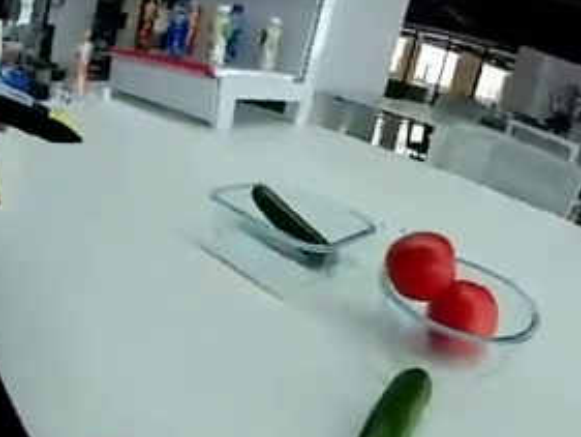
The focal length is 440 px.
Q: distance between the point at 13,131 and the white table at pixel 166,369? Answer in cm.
89.3 centimetres

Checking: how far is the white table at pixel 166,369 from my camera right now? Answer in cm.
33.1 centimetres

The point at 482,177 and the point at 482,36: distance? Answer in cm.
584.1 centimetres

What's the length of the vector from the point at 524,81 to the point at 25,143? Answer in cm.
711.4 centimetres

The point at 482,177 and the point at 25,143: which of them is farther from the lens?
the point at 482,177

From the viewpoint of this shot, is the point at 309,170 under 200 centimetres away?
yes

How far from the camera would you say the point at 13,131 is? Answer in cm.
90.8 centimetres

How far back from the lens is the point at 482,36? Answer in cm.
583.2 centimetres

